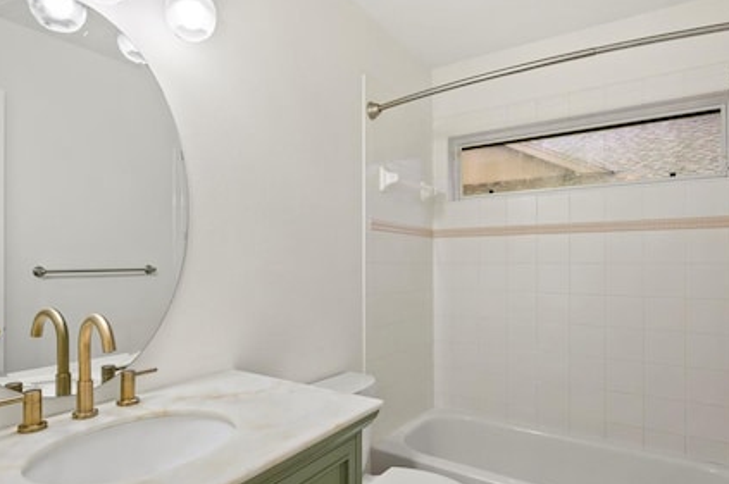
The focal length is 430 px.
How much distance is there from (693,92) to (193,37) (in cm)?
219

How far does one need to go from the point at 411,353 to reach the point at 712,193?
1.59 meters

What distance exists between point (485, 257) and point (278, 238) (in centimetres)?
144

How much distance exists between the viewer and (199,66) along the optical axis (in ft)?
4.37

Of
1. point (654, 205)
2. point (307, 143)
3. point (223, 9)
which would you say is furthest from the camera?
point (654, 205)

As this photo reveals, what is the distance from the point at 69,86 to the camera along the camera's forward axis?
3.38 ft

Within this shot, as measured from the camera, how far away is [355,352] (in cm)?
197

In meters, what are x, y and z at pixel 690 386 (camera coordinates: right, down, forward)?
(1.50, 0.68, 2.06)

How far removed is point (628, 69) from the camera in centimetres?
230

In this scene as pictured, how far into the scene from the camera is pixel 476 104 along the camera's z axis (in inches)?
105

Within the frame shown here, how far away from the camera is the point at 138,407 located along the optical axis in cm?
97

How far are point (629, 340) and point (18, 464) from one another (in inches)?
95.6

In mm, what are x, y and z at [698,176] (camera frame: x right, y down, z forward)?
(1543, -289, 2163)

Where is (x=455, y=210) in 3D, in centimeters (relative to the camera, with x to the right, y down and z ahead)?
(54, -17, 270)

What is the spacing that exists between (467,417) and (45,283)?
2.22 m

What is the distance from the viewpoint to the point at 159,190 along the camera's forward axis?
46.7 inches

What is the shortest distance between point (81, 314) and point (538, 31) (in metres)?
2.47

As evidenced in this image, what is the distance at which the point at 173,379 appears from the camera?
1.16 meters

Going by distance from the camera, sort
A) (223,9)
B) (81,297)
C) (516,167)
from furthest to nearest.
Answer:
(516,167), (223,9), (81,297)

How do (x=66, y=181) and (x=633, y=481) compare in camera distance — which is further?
(x=633, y=481)

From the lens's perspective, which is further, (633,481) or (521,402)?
(521,402)

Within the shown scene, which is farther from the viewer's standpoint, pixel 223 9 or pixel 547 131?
pixel 547 131

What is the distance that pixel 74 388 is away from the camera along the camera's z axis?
94cm
